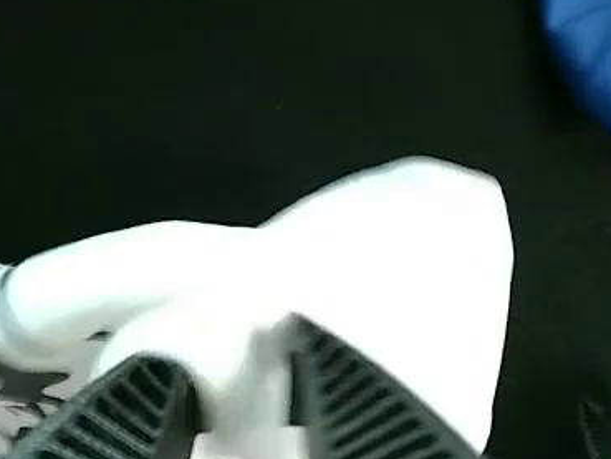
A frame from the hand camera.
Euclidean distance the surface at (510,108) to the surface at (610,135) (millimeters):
48
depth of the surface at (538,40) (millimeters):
377
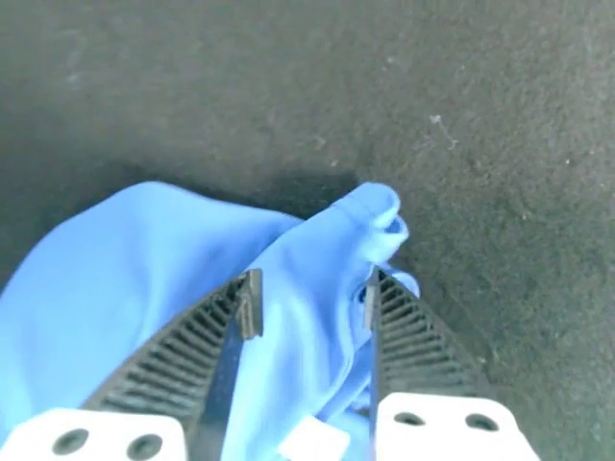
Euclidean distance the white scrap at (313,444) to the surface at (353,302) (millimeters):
50
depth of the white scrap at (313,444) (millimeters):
143
